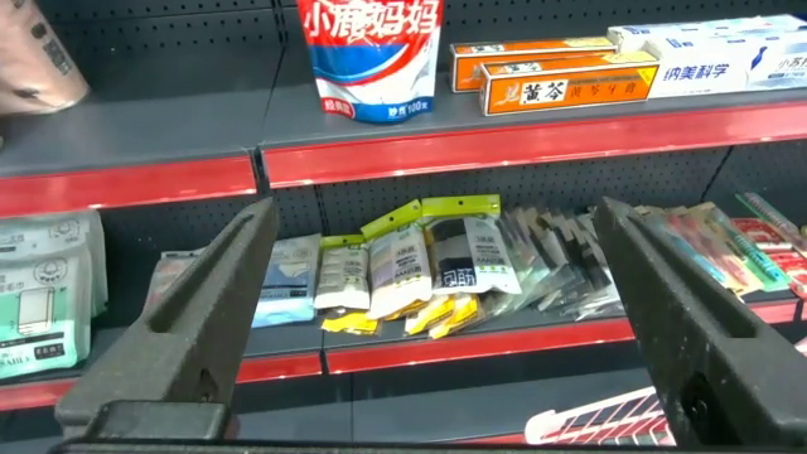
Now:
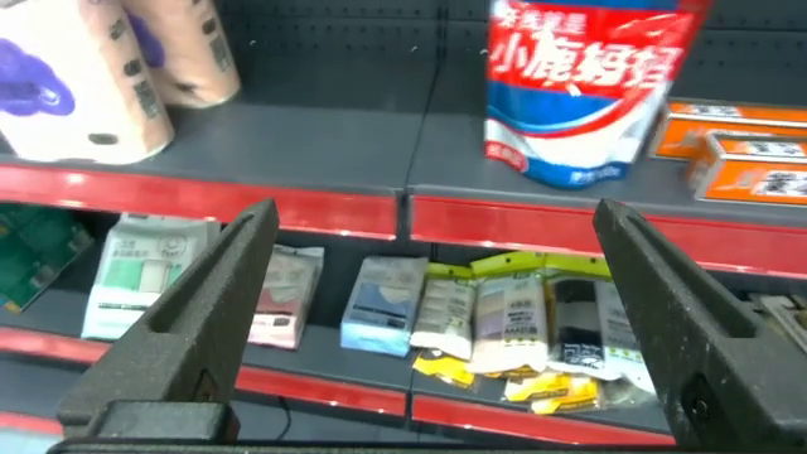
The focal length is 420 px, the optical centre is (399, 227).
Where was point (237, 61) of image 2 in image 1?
[80, 65]
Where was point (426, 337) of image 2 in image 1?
[328, 298]
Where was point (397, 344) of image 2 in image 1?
[303, 311]
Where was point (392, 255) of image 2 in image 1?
[289, 237]
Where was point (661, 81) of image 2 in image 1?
[434, 27]
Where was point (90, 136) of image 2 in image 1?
out of view
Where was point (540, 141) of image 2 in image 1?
[358, 88]
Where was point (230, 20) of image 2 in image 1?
[63, 28]
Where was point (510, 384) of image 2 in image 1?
[408, 320]
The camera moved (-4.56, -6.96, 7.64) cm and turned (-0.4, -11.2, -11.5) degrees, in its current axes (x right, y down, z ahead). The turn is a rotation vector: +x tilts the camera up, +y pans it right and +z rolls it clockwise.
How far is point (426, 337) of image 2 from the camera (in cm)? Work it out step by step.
Match in image 1: (328, 298)
Lens distortion: small
With the camera's turn undone = (328, 298) rotated by (0.4, 11.2, 11.5) degrees = (398, 287)
Disparity in y = 287 - 337 = -50 px
Pixels from centre = 287 - 227 = 60 px
Depth = (focal length * move down - pixels from centre * move ahead) / disparity = (420 * (-6.96) - 60 * 7.64) / (-50) = (-2923.2 - 458.4) / (-50) = -3381.6 / (-50) = 67.6 cm
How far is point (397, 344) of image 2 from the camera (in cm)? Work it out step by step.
Match in image 1: (303, 311)
Lens distortion: small
With the camera's turn undone = (303, 311) rotated by (0.4, 11.2, 11.5) degrees = (372, 294)
Disparity in y = 294 - 344 = -50 px
Pixels from centre = 294 - 227 = 67 px
Depth = (focal length * move down - pixels from centre * move ahead) / disparity = (420 * (-6.96) - 67 * 7.64) / (-50) = (-2923.2 - 511.88) / (-50) = -3435.08 / (-50) = 68.7 cm
